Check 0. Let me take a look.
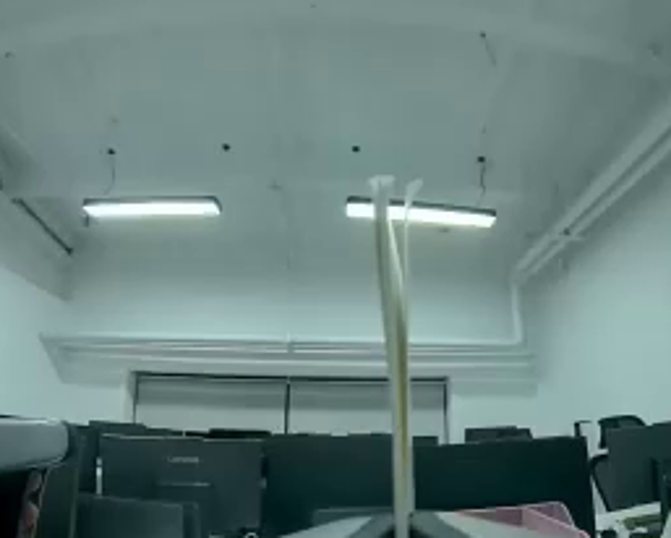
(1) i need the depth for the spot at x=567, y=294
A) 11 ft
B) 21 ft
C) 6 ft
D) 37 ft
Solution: A)
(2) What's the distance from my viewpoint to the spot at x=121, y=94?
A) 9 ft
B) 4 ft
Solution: A)
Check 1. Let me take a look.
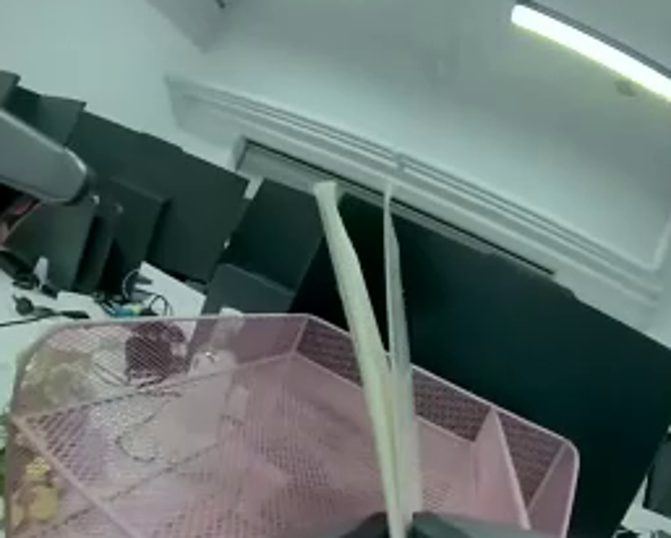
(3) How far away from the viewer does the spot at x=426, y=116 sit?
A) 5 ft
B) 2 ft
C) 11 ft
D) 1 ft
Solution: C)
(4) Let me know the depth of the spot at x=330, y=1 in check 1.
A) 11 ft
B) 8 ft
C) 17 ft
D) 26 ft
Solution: A)
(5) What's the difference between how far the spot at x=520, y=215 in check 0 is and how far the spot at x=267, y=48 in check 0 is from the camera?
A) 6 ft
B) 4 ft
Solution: B)
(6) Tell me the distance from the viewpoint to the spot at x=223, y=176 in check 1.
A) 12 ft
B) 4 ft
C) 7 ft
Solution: B)
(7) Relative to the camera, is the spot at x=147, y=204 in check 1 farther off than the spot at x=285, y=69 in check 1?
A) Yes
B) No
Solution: B)
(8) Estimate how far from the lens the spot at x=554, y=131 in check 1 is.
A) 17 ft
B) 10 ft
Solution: B)
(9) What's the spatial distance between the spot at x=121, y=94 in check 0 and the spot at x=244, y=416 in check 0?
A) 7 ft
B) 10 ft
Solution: B)
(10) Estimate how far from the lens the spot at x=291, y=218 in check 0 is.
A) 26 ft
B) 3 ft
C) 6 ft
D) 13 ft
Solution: D)
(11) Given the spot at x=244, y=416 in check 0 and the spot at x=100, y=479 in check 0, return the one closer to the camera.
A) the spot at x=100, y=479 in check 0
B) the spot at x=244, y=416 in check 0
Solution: A)
